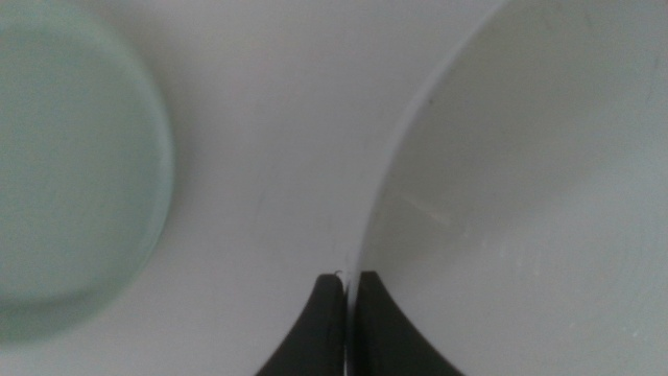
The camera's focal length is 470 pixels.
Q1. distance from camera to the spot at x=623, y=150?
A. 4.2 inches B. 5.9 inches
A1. B

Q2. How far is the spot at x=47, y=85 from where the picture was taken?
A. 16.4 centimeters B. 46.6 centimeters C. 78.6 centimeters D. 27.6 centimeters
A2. D

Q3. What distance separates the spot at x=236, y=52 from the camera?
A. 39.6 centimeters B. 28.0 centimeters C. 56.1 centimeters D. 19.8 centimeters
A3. B

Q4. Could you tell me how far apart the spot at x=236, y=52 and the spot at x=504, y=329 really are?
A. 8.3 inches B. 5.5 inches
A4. A

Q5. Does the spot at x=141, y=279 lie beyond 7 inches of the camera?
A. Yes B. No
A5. A

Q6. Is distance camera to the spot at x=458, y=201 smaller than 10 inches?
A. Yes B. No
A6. A

